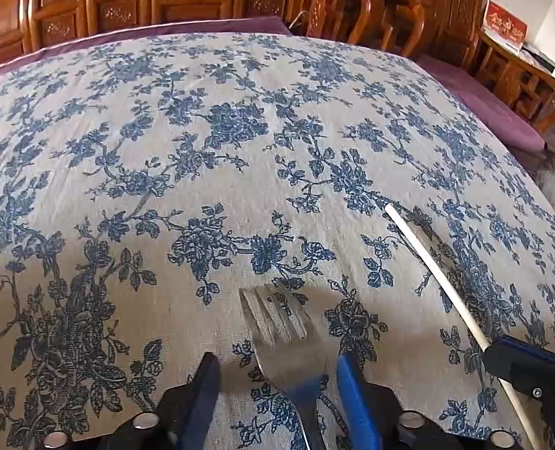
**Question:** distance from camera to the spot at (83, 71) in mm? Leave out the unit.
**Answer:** 301

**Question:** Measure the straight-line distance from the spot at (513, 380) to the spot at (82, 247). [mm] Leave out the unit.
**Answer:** 233

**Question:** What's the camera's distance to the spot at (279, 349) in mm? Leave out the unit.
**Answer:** 117

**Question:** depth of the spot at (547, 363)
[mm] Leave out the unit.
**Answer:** 99

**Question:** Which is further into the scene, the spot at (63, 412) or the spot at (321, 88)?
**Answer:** spot at (321, 88)

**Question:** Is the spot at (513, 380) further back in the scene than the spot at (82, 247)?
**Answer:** Nope.

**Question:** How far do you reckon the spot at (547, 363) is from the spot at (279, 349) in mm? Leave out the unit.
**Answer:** 131

